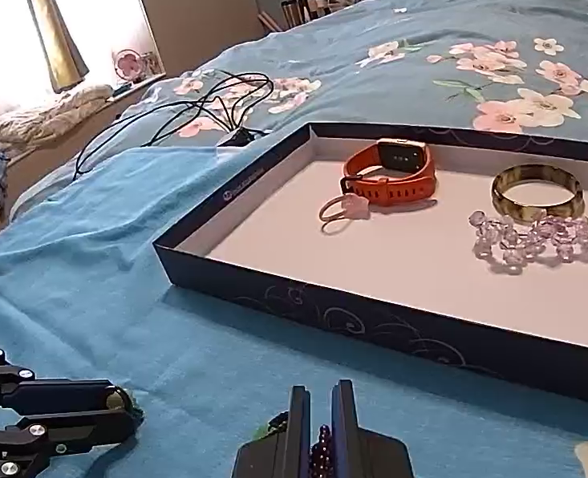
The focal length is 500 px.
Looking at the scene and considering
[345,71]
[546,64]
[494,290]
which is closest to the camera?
[494,290]

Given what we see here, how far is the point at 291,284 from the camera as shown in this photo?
9.50 inches

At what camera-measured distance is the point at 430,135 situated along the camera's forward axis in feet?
1.17

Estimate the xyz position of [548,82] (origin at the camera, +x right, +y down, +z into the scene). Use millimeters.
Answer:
(365, -236, 625)

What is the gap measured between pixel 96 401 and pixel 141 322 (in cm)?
7.7

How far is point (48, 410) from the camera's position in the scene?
213 millimetres

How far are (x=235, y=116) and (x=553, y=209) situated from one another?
0.77 m

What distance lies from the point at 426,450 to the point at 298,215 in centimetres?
20.8

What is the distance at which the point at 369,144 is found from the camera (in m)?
0.39

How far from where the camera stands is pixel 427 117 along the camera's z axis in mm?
573

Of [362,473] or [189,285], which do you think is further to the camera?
[189,285]

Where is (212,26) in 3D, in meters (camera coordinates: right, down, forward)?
(-0.480, -1.254, 2.681)

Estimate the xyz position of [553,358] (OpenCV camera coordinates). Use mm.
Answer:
(101, 45, 169)

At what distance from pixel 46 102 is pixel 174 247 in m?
2.33

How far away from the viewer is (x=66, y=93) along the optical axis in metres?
2.29

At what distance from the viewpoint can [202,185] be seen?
430 mm

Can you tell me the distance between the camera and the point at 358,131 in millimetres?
397

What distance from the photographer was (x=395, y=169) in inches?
14.68

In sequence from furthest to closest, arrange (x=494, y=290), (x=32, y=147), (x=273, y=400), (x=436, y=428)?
(x=32, y=147)
(x=494, y=290)
(x=273, y=400)
(x=436, y=428)

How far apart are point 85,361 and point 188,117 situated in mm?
791

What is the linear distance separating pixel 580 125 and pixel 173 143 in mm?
672

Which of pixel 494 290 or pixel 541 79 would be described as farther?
pixel 541 79

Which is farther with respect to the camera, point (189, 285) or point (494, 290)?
point (189, 285)
